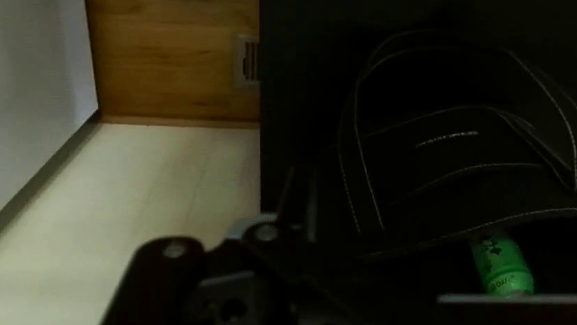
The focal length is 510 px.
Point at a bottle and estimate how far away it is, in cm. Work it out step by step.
Location: (501, 264)
Opposite edges: (479, 276), (524, 259)
Apparent size = sqrt((524 - 479)^2 + (276 - 259)^2) = 48 px
Real size: about 6.5 cm
Distance from the camera = focal length * real size / apparent size = 510 * 6.5 / 48 = 69.1 cm
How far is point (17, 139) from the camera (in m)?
0.879
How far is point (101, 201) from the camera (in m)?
0.972
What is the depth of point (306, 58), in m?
0.764
